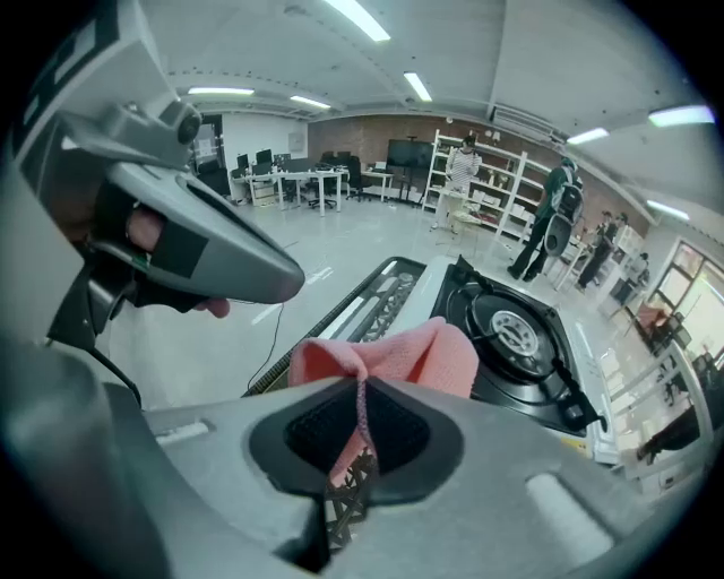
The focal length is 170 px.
I want to know how far the stove at pixel (515, 331) is from the camera.
Options: 0.33 m | 0.17 m
Answer:
0.17 m
Can you tell how much farther the camera is from point (278, 221) than from point (248, 368)?
Options: 8.41 m | 3.99 m | 1.89 m
Answer:
1.89 m
What's the depth of point (516, 271) in this frame?
Options: 1.71 m | 0.71 m | 1.10 m | 0.45 m
Answer:
1.71 m
Which is at less depth: point (434, 307) or point (363, 226)?
Options: point (363, 226) | point (434, 307)
Answer:
point (434, 307)
